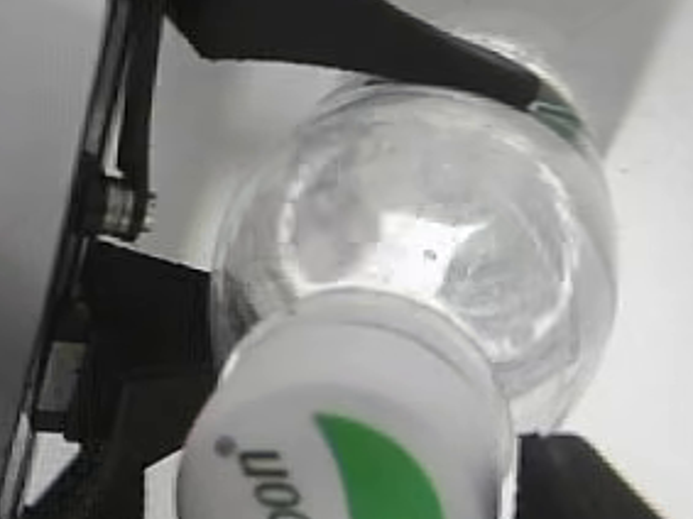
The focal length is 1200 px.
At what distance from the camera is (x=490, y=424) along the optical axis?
11.7 cm

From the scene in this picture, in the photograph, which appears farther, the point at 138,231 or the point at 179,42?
the point at 179,42

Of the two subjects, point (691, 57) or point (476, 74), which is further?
point (691, 57)

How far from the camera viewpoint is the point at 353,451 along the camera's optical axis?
0.358ft

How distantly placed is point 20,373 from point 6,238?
0.01m

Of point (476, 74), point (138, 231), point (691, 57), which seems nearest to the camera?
point (138, 231)

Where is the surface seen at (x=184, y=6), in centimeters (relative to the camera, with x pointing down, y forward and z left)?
(-3.8, 18.0, 2.4)

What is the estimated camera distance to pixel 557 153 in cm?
17.4

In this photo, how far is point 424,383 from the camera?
11.2 centimetres

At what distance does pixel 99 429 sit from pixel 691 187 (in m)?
0.15

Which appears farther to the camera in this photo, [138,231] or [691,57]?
[691,57]

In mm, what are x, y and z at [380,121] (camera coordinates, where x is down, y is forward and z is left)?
(-19, 166, -5)

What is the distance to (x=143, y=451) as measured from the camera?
0.20m

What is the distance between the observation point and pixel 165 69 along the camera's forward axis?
0.29m

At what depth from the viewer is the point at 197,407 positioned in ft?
0.67

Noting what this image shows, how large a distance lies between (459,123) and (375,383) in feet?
0.21

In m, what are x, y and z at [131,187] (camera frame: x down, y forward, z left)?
(-0.010, 0.173, 0.031)

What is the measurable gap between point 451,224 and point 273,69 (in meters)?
0.13

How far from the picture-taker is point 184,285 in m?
0.23

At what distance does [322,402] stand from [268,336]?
1.0 cm

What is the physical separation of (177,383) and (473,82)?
0.07 m

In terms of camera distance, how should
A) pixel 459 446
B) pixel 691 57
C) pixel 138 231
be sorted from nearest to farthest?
pixel 459 446
pixel 138 231
pixel 691 57

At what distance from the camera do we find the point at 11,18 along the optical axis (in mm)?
101
